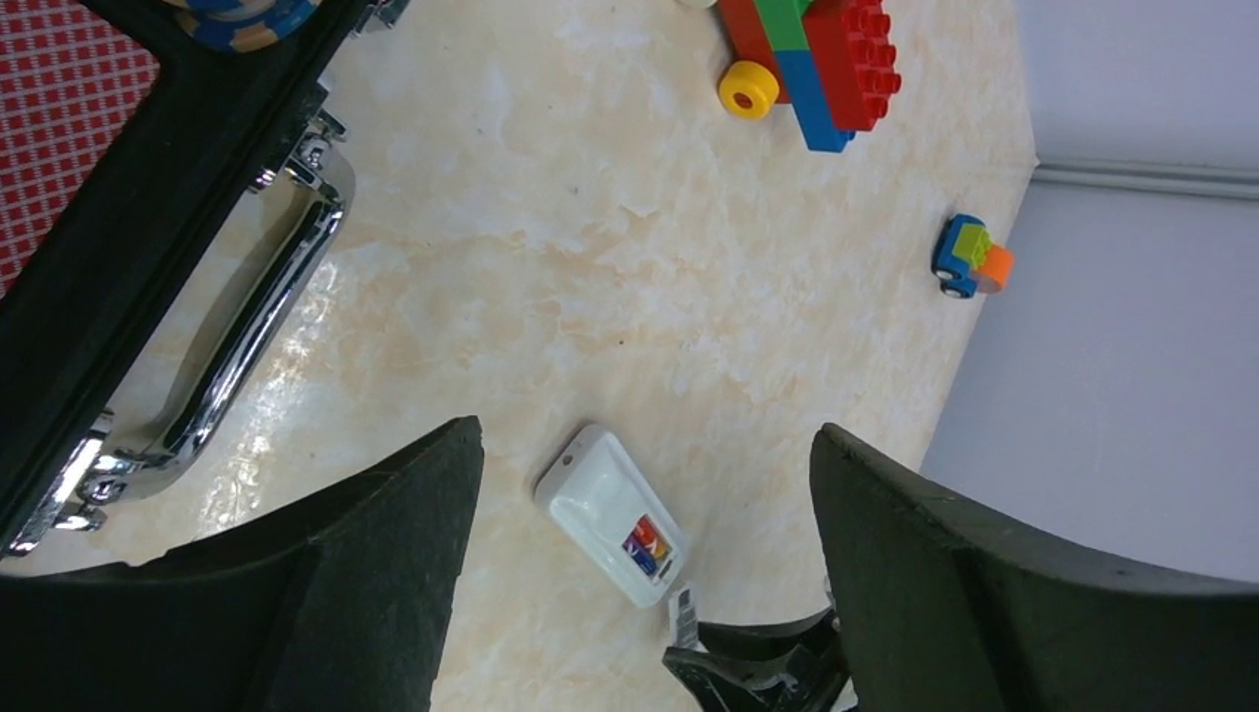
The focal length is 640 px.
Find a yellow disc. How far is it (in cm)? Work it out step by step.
Location: (749, 89)
Edges: (724, 74), (773, 106)
Apparent size = √((773 − 724)² + (106 − 74)²) = 59 px
Real size ≈ 2.8 cm
Distance from the camera = focal length × real size ÷ apparent size = 640 × 2.8 ÷ 59 = 30.4 cm
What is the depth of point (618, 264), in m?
0.298
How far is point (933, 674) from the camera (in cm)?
8.4
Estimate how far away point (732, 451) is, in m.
0.429
